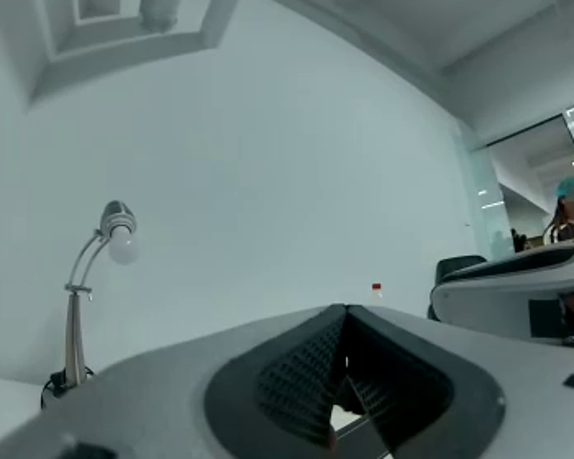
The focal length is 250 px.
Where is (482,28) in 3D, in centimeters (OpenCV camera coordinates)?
(213.0, -224.5, 164.5)

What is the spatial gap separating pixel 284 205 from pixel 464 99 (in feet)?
9.542

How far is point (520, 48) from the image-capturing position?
1.502 meters

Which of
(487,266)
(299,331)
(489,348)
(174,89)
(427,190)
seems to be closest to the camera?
(489,348)

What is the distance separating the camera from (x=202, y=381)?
2.43 inches

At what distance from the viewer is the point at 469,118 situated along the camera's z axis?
7.218 ft

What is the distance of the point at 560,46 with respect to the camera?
1126 millimetres

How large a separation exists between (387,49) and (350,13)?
516mm

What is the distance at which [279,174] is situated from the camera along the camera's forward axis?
2.906 ft

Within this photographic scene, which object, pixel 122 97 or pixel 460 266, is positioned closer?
pixel 122 97

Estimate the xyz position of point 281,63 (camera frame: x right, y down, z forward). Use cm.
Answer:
(-5.5, -74.9, 98.2)

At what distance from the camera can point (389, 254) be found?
108.2 cm

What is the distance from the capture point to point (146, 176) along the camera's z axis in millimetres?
685

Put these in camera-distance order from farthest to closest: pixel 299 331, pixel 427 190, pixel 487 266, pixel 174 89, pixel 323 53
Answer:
1. pixel 427 190
2. pixel 323 53
3. pixel 174 89
4. pixel 487 266
5. pixel 299 331

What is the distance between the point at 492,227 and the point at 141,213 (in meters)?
2.501

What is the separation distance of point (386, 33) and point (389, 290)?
2.403m

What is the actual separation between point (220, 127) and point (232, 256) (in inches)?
16.96

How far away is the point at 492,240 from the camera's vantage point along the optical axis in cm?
173.1

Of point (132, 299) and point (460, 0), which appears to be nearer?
point (132, 299)

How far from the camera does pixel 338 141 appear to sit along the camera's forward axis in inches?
41.69

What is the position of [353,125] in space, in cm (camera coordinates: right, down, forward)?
(32.1, -52.0, 113.1)

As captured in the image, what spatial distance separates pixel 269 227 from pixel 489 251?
76.54 inches

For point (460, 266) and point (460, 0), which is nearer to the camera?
point (460, 266)
